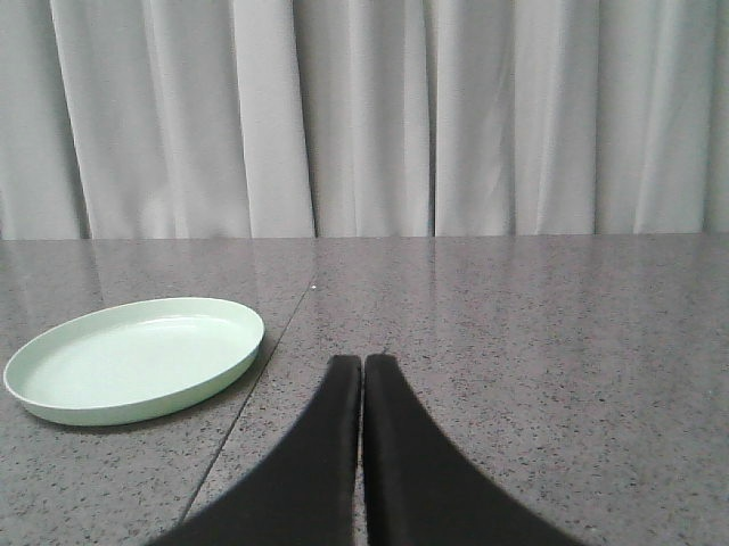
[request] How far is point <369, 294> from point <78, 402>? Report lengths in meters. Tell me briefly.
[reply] The segment joining point <369, 294> and point <78, 402> has a length of 0.285 m.
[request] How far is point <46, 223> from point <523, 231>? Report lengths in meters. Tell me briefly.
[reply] The segment joining point <46, 223> and point <523, 231> has a length of 0.698 m.
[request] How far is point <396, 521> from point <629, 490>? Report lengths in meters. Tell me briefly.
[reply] The segment joining point <396, 521> and point <629, 490> has a length of 0.282 m.
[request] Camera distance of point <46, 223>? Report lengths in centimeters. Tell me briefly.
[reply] The distance between the lens and point <46, 223> is 84.4 cm.
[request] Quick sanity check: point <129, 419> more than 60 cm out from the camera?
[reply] No
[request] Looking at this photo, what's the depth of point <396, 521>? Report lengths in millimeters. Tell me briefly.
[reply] The z-distance from the camera to point <396, 521> is 62 mm.
